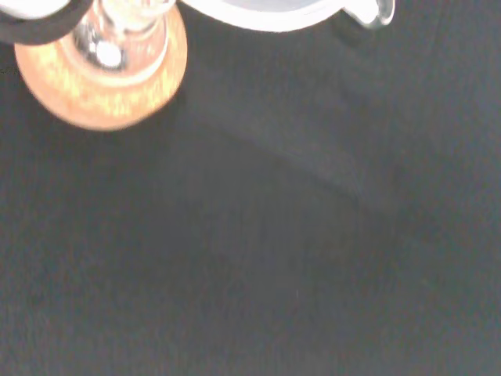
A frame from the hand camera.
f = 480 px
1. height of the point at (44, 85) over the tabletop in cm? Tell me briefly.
Its height is 2.3 centimeters.
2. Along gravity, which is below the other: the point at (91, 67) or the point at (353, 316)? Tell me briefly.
It's the point at (353, 316).
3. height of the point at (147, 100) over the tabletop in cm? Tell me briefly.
It's 3.1 centimeters up.
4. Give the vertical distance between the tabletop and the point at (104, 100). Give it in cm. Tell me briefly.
Its height is 3.0 centimeters.
